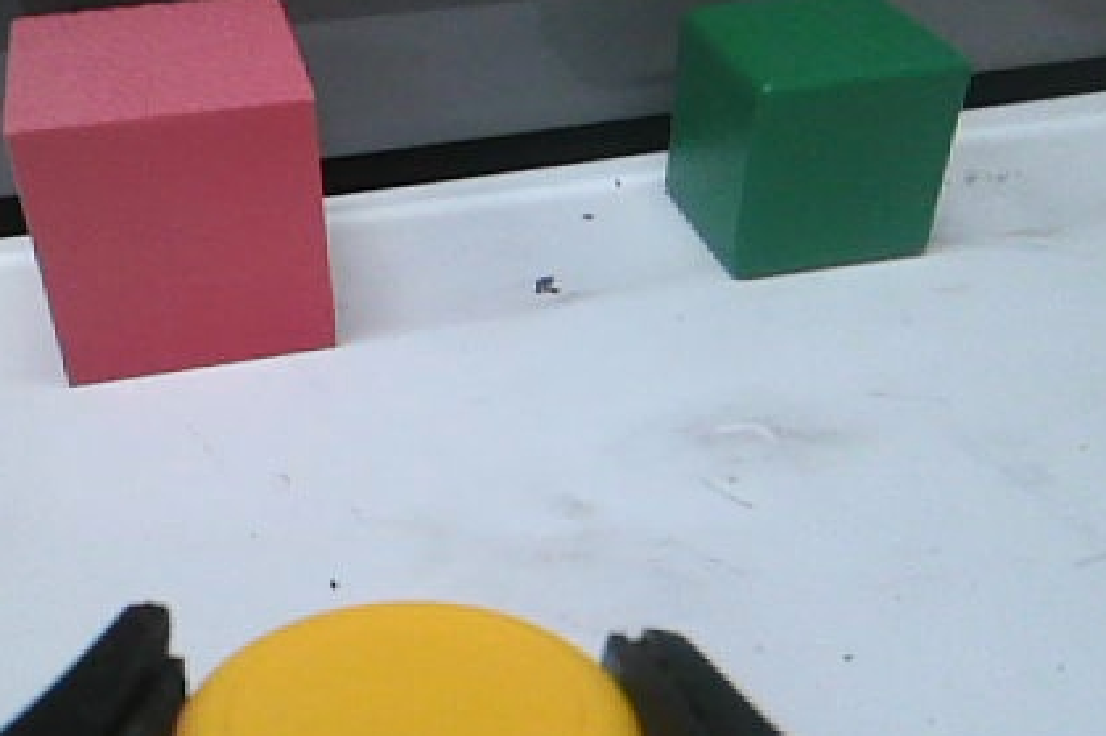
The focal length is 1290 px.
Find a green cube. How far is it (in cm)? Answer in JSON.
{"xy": [816, 109], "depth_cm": 28.1}
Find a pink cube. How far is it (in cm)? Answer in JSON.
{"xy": [159, 122], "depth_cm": 24.9}
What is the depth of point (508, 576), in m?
0.23
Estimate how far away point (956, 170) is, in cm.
34.5
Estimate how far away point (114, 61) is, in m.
0.27
